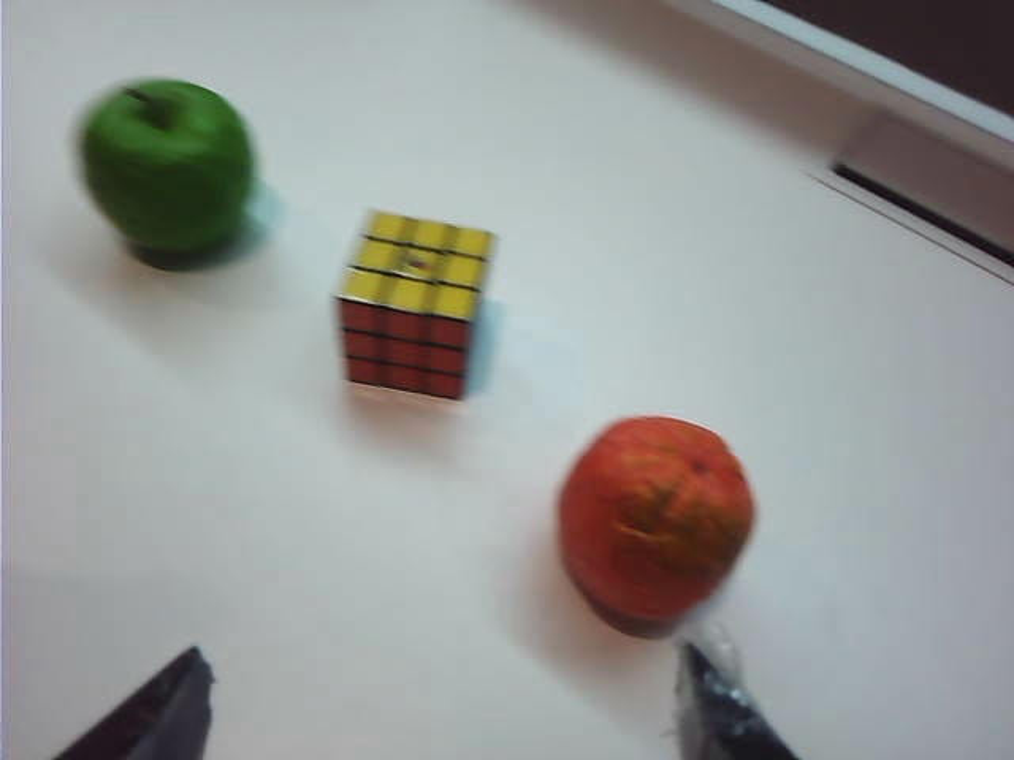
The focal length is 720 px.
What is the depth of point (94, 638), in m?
0.27
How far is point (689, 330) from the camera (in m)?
0.40
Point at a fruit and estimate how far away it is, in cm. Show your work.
Location: (167, 154)
Edge pixels: (166, 81), (166, 250)
Apparent size = 250 - 81 = 169 px
True size: about 8.4 cm
Depth = focal length * true size / apparent size = 720 * 8.4 / 169 = 35.8 cm
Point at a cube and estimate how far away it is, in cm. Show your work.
Location: (409, 285)
Edge pixels: (391, 387), (421, 220)
Apparent size = sqrt((421 - 391)^2 + (387 - 220)^2) = 170 px
True size: about 8.2 cm
Depth = focal length * true size / apparent size = 720 * 8.2 / 170 = 34.7 cm
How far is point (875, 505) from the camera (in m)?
0.34
